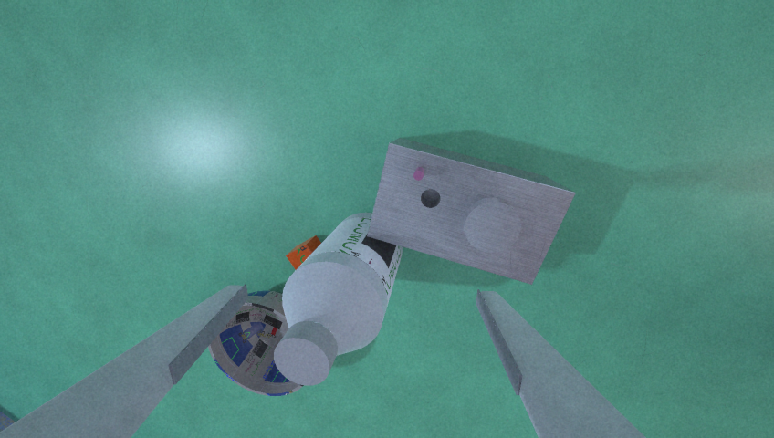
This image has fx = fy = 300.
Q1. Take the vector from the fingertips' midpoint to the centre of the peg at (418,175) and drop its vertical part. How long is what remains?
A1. 3 centimeters.

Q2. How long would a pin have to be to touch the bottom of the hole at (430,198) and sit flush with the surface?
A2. 2 centimeters.

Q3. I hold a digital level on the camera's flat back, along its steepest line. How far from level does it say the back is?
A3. 21 deg.

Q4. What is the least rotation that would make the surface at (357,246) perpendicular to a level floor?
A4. 0 deg.

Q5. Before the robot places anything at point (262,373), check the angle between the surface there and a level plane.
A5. 76 deg.

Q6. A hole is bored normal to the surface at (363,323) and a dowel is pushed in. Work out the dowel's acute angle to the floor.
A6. 35 deg.

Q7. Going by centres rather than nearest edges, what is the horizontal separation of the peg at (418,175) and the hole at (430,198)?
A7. 2 centimeters.

